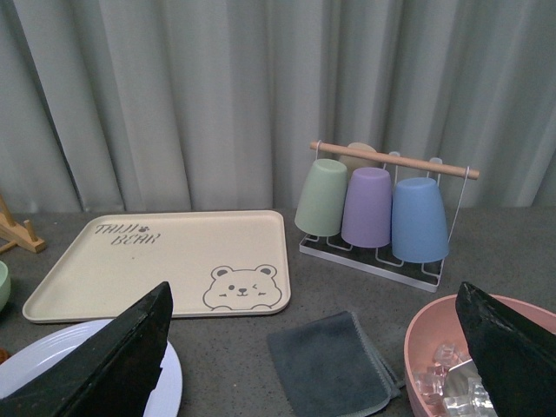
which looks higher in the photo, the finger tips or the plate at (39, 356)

the finger tips

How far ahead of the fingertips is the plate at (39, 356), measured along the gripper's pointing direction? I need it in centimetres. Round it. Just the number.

19

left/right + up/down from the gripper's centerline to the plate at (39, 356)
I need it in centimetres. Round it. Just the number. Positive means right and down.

[-29, 28]

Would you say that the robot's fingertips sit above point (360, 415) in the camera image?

yes

